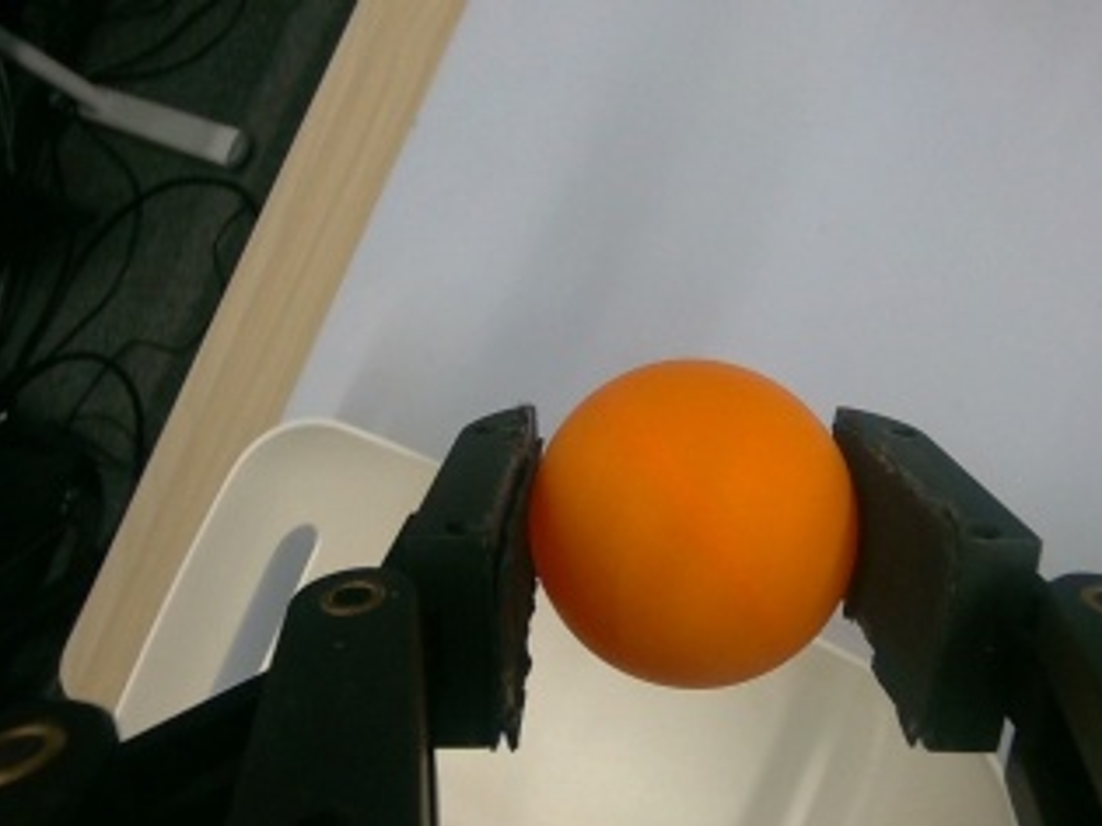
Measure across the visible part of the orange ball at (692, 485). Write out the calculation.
Actual size ≈ 3.9 cm
Opposite edges: (692, 362), (692, 684)
Apparent size = 684 - 362 = 322 px
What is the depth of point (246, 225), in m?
1.301
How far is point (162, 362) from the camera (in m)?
1.303
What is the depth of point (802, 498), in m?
0.086
